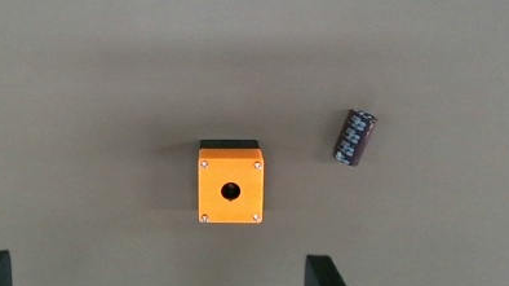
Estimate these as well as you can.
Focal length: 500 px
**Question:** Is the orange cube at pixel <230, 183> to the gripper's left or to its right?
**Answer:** right

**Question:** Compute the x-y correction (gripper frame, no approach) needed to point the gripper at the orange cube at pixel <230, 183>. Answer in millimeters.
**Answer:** 53 millimeters to the right, 96 millimeters down

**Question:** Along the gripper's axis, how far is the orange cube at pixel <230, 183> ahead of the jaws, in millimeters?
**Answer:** 388 millimeters

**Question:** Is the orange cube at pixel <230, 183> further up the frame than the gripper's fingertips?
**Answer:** yes

